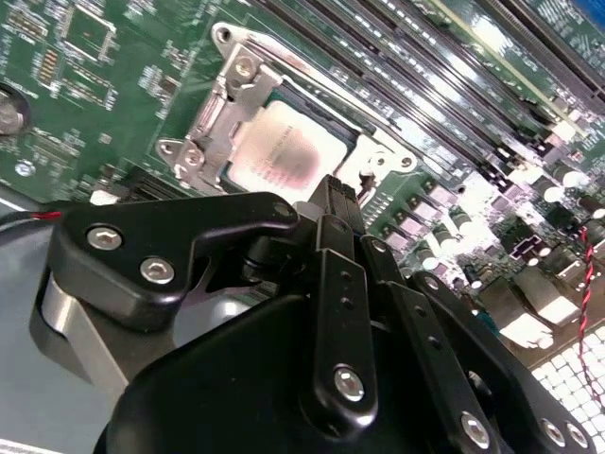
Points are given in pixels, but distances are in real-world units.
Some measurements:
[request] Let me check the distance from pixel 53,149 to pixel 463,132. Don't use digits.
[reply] one hundred eighty-six millimetres
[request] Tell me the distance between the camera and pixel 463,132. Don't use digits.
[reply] one hundred sixty-three millimetres
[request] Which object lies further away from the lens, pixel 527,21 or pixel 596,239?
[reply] pixel 596,239
